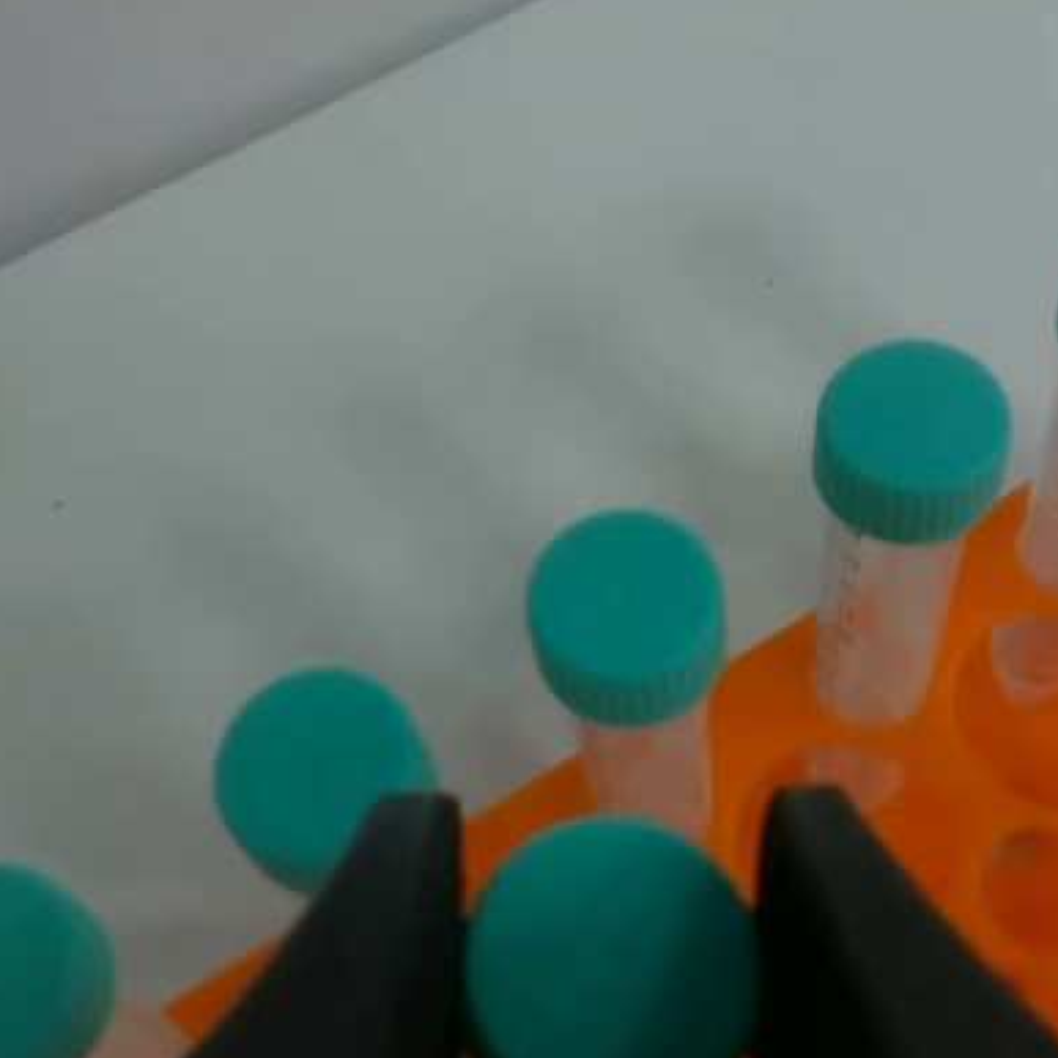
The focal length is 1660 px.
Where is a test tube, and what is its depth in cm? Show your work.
Pixel: (623, 590)
Edge pixels: (538, 663), (712, 680)
Size in pixels = √((712 - 538)² + (680 - 663)²) = 175 px
Actual size ≈ 1.8 cm
Distance from the camera = focal length × actual size / size in pixels = 1660 × 1.8 / 175 = 17.1 cm
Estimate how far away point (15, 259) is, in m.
0.375
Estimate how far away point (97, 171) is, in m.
0.370
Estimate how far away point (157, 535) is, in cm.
32.5
